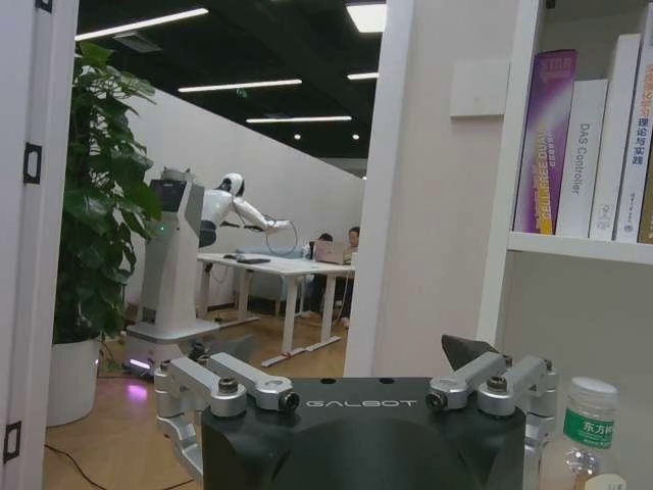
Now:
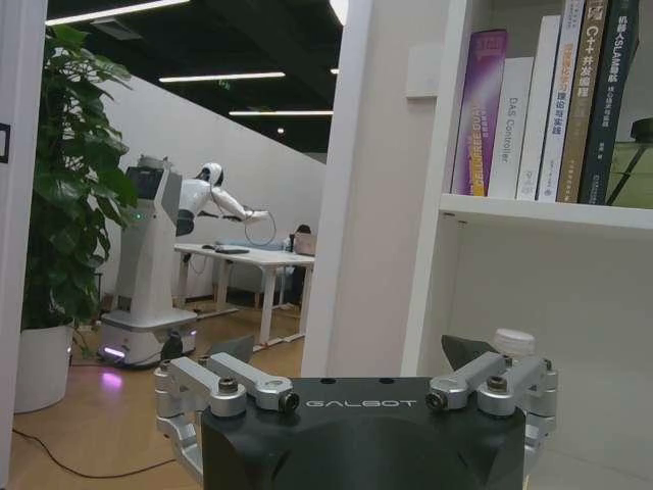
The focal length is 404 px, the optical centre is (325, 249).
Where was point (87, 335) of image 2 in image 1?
[113, 347]
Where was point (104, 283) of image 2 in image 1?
[128, 293]
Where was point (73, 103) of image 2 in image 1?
[100, 119]
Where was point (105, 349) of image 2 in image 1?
[131, 361]
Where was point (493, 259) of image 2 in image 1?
[549, 289]
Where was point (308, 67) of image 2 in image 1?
[324, 74]
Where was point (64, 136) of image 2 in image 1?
[91, 152]
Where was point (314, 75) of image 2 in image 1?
[331, 81]
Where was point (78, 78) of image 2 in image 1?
[103, 94]
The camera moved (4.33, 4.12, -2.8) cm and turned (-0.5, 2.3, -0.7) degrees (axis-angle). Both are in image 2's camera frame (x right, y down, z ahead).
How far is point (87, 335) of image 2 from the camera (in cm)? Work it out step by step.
Match in image 1: (113, 347)
Lens distortion: small
With the camera's turn undone = (113, 347) rotated by (0.5, -2.3, 0.7) degrees = (91, 343)
Parallax in y = 343 - 335 = 8 px, too small to triangulate
Estimated depth ~ 292.2 cm
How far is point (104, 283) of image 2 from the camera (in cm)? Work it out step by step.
Match in image 1: (128, 293)
Lens distortion: small
With the camera's turn undone = (128, 293) rotated by (0.5, -2.3, 0.7) degrees = (107, 288)
Parallax in y = 288 - 283 = 5 px, too small to triangulate
Estimated depth ~ 339.3 cm
